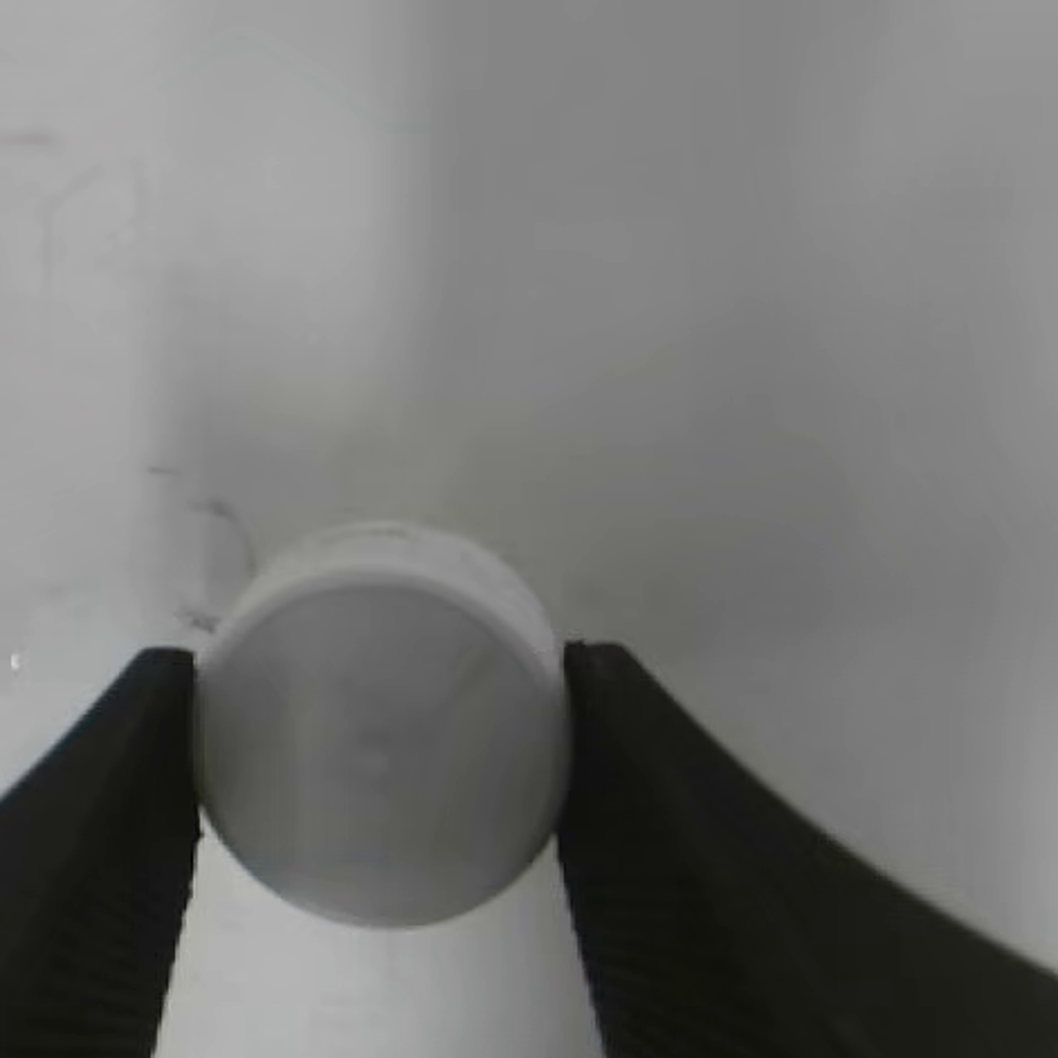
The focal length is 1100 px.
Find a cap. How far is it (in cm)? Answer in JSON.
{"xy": [382, 722], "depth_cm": 10.6}
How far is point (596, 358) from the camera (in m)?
0.13
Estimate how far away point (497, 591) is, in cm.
11.2
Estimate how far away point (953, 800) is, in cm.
13.2
